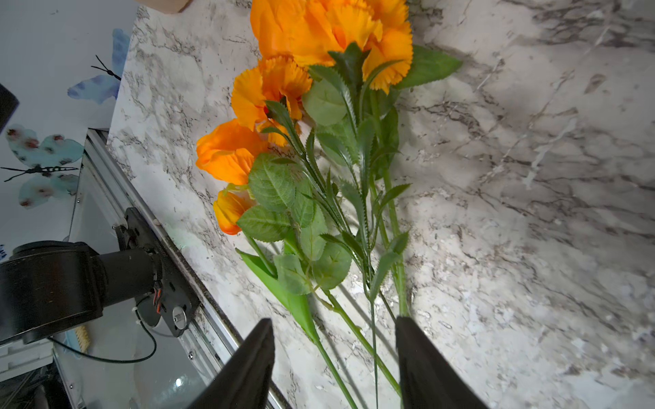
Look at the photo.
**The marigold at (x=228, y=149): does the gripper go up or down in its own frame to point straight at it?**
up

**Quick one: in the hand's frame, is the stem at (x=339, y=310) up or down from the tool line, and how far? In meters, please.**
0.079 down

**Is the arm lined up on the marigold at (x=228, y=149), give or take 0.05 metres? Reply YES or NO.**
NO

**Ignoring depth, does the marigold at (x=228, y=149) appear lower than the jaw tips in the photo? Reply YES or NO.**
NO

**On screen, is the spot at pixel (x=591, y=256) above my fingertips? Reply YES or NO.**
YES

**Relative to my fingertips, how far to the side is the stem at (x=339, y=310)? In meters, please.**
0.008 to the right

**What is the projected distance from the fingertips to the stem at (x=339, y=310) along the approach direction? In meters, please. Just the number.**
0.077

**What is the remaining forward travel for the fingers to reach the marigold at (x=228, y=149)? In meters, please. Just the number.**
0.140

